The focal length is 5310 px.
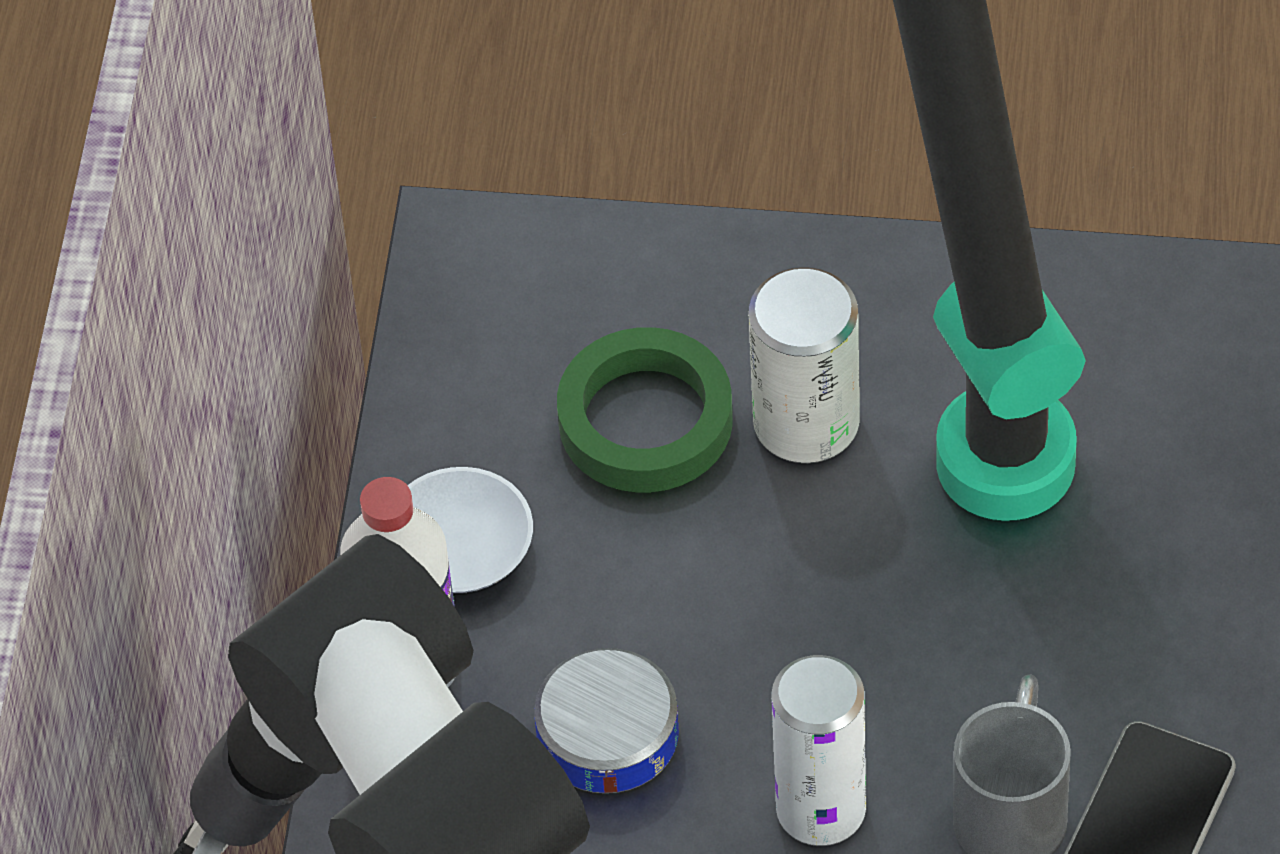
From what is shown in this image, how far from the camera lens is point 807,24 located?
4.476 metres

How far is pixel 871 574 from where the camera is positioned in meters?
3.233

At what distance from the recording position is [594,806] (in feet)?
10.325

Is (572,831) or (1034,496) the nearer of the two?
(572,831)

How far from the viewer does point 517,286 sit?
336.9 cm

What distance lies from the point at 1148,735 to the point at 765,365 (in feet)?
1.053

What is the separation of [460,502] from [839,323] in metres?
0.267

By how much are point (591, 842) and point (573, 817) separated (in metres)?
0.543

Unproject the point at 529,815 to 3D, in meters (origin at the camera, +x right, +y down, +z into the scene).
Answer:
(-0.054, 0.189, 2.577)

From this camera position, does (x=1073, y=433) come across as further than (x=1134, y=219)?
No

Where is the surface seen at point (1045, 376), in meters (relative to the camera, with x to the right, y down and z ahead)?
(0.240, -0.030, 3.145)

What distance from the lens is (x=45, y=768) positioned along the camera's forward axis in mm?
2661

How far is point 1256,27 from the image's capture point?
445.4 centimetres

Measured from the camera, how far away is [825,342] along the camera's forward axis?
3.184 metres

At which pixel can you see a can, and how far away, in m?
(804, 364), 3.190 m

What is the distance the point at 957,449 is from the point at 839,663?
248 mm

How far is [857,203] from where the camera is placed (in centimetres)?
436.6
